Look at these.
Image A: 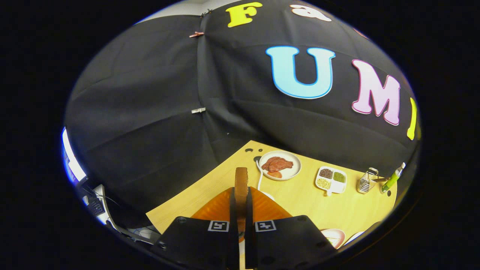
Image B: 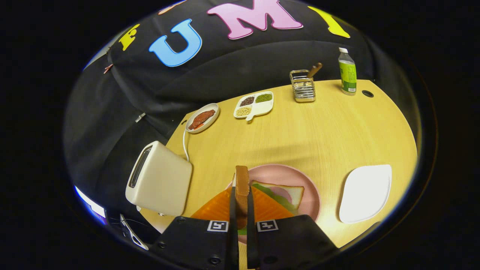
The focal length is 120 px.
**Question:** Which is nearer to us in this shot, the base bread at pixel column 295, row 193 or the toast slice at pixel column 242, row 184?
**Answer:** the toast slice

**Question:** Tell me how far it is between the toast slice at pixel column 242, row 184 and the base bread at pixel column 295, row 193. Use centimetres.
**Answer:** 11.9cm

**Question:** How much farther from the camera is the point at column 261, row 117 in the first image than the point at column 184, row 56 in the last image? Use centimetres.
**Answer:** 27.5cm

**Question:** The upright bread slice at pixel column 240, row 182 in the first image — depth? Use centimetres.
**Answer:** 12.8cm

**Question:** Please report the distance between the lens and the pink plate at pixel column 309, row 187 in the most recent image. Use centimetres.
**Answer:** 18.5cm

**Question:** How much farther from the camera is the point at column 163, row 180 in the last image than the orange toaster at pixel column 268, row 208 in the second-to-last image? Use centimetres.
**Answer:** 15.8cm

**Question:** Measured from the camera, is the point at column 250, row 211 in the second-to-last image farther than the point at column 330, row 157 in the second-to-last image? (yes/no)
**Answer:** no

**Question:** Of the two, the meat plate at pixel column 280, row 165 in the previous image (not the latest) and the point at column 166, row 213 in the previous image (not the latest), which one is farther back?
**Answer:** the meat plate at pixel column 280, row 165 in the previous image (not the latest)

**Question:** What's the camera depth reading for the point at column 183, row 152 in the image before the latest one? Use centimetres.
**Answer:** 77.7cm

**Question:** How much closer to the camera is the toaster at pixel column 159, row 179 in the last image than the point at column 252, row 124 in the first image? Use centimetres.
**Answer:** 54.9cm

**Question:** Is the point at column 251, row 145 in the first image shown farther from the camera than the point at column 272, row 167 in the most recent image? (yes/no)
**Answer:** yes

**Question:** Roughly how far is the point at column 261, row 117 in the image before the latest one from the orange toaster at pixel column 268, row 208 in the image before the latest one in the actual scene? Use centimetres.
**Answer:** 66.9cm

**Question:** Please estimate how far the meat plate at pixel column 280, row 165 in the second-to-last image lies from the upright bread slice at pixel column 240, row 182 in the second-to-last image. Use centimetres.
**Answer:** 45.8cm

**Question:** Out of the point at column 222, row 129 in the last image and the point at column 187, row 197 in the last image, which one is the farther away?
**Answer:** the point at column 222, row 129 in the last image

